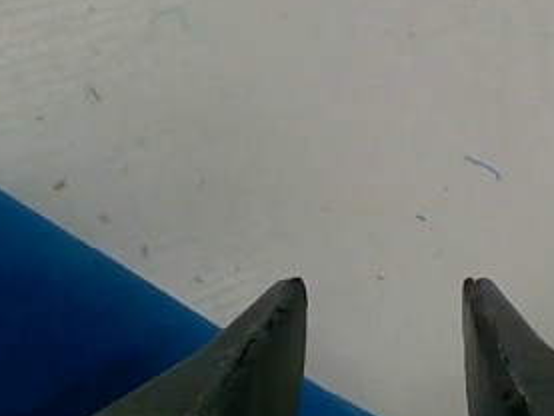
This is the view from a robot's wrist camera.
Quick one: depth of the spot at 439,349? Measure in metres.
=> 0.316 metres
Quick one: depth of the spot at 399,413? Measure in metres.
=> 0.303 metres
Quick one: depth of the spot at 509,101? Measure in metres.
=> 0.349 metres
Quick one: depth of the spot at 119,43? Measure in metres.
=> 0.254 metres
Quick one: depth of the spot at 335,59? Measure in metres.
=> 0.298 metres
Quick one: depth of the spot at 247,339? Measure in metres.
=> 0.113 metres
